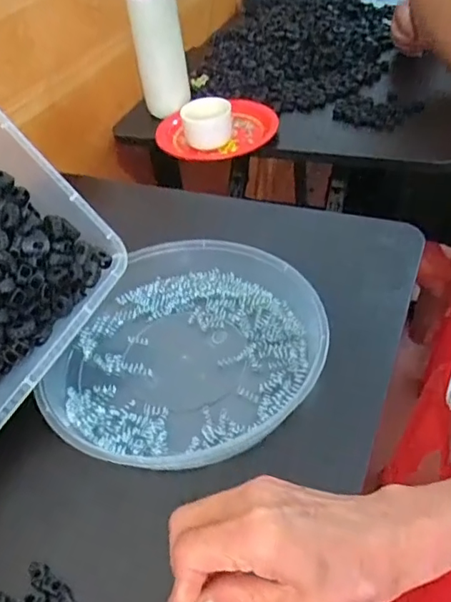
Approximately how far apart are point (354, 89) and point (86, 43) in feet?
1.296

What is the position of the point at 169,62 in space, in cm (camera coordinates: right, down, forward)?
(-7.9, -33.4, 74.9)

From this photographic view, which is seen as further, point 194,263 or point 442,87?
point 442,87

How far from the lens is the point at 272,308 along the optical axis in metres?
0.494

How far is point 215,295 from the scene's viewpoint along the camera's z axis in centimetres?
51.3

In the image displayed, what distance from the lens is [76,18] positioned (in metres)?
0.725

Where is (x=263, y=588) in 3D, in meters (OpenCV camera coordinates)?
(0.018, 0.138, 0.267)

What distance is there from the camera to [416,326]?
50.57 inches

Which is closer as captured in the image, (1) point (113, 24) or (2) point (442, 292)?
(1) point (113, 24)

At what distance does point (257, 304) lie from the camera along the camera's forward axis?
50.0cm

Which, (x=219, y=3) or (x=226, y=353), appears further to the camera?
(x=219, y=3)

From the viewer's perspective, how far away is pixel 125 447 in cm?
40.4

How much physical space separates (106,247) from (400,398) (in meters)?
1.062

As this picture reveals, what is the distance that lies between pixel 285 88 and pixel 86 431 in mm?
618

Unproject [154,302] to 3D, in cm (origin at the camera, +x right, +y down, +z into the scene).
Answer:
(-6.7, 0.1, 51.3)

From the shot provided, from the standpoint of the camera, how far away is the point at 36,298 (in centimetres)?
42.1

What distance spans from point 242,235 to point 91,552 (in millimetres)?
392

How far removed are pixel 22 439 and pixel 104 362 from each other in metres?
0.088

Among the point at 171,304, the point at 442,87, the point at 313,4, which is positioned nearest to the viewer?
the point at 171,304

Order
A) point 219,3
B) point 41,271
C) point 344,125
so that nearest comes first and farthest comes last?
point 41,271, point 344,125, point 219,3

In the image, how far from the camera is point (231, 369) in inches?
17.70

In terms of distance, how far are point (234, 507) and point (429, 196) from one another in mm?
799

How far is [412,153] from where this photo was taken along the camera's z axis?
2.184 feet
